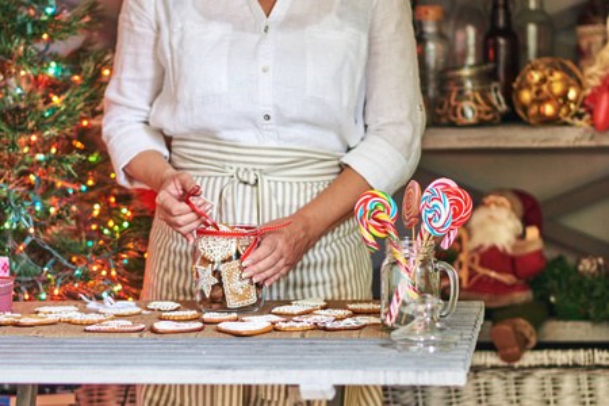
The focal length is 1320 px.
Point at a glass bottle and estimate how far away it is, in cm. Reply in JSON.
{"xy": [431, 53], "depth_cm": 296.8}
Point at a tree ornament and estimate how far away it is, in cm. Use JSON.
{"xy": [548, 91], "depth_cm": 284.8}
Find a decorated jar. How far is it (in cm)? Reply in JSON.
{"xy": [225, 269], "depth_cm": 205.2}
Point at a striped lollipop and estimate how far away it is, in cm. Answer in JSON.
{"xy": [376, 218], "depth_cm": 197.6}
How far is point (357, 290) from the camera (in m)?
2.458
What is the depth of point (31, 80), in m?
2.889
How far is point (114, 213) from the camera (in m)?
2.955
